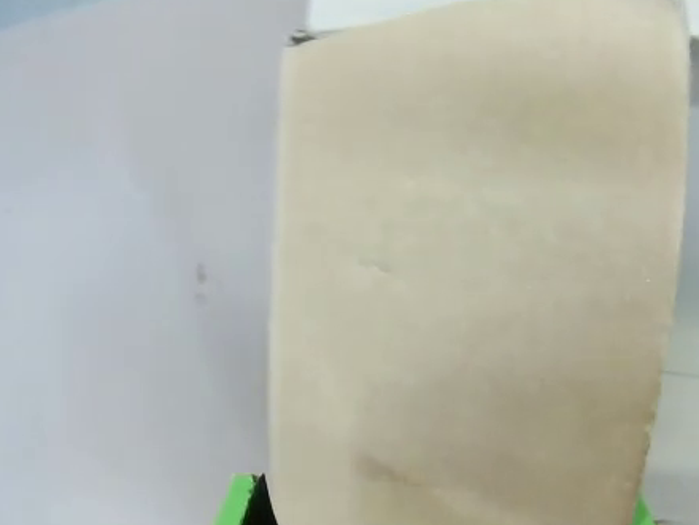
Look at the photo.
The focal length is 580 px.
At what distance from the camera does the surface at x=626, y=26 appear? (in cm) Roughly 10.4 centimetres.
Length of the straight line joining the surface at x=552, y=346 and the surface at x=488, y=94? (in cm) Roughly 5.5 centimetres.
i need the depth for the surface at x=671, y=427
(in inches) Roughly 9.6 inches.
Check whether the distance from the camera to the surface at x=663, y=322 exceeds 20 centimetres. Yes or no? No.
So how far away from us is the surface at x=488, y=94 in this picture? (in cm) Roughly 12.0 centimetres.
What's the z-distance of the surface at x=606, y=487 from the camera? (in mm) Roughly 106 millimetres.
